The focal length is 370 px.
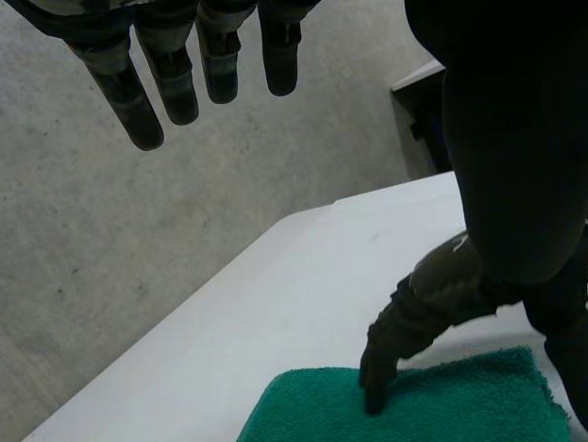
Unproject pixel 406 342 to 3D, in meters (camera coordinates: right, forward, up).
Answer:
(0.073, 0.239, -0.079)

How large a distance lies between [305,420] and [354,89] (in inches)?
53.56

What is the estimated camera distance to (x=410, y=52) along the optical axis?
1964 millimetres

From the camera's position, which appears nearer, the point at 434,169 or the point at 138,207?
the point at 138,207

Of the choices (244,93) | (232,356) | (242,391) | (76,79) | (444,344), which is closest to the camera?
(444,344)

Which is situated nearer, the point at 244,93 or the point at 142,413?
the point at 142,413

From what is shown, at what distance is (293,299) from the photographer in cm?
53.4

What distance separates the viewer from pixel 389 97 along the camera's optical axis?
1.672 m

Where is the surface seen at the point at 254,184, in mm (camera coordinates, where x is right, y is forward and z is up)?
(-103, 967, 94)

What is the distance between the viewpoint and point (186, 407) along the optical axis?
41.2 centimetres

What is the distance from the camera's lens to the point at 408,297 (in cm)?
23.8

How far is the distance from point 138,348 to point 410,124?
1.589 m

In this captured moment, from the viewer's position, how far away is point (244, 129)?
0.976 meters

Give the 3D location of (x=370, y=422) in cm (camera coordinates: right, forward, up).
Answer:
(5.4, 25.6, -14.1)

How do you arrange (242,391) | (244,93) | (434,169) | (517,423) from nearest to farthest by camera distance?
(517,423)
(242,391)
(244,93)
(434,169)

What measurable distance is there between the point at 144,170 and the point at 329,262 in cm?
42.4

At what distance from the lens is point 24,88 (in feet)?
2.009

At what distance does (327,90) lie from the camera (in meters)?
1.304

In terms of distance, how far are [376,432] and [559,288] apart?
5.80 inches

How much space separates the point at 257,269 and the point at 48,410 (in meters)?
0.401

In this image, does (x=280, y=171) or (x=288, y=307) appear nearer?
(x=288, y=307)

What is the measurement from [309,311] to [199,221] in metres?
0.426

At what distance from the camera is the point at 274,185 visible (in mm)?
1023
